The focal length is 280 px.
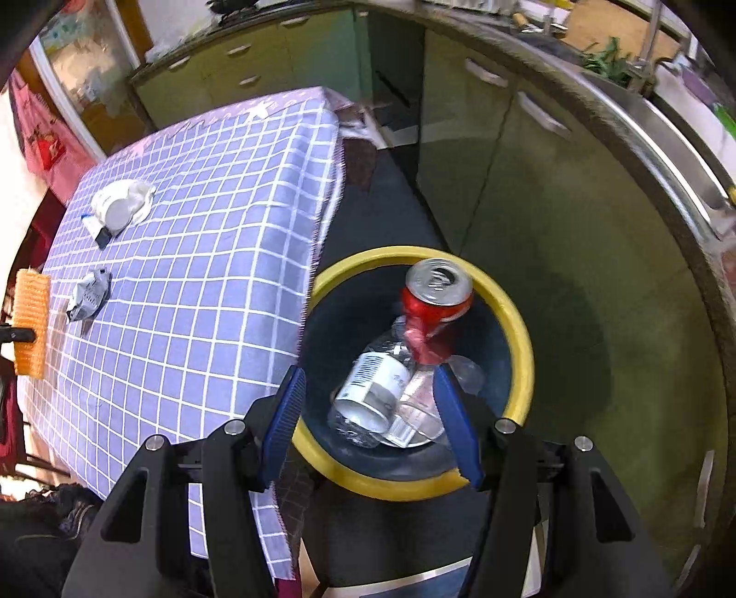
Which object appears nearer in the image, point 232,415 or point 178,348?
point 232,415

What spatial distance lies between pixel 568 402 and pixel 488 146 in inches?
21.93

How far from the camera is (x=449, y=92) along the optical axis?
0.54 meters

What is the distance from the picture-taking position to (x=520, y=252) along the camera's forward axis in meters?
0.52

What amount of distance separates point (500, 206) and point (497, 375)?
17.35 inches

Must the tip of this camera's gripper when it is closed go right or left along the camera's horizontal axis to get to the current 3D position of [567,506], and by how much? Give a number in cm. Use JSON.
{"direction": "right", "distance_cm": 5.3}

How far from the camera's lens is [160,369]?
0.626 feet

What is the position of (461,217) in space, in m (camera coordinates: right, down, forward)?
(0.275, -0.249, 0.760)

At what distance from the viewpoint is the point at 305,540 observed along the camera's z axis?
2.146ft

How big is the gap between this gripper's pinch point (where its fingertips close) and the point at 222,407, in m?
0.12

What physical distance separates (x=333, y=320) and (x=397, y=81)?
100.6cm

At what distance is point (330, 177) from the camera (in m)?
0.28

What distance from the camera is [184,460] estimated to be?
63 millimetres

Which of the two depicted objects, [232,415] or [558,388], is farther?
[558,388]

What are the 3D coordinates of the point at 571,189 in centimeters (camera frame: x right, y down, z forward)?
(31.0, -17.3, 31.9)

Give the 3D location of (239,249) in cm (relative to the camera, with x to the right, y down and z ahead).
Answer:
(-11.0, -4.8, 22.8)

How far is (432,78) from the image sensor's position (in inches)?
23.04

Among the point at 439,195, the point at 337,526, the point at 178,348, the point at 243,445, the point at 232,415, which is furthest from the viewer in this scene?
the point at 439,195

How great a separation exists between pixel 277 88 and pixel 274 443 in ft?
5.71

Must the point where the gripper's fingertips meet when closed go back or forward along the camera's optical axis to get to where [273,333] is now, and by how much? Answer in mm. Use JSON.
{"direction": "forward", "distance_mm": 80}

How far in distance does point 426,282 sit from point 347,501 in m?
0.79

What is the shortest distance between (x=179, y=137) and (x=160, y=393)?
38.3cm

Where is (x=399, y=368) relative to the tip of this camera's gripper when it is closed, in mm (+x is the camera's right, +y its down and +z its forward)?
(35, 32, 167)

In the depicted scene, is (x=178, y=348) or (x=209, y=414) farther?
(x=178, y=348)

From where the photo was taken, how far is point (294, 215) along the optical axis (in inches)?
9.83

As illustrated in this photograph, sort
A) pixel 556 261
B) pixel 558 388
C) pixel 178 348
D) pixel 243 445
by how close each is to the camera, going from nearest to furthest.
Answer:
pixel 243 445, pixel 178 348, pixel 556 261, pixel 558 388

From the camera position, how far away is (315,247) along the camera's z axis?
256mm
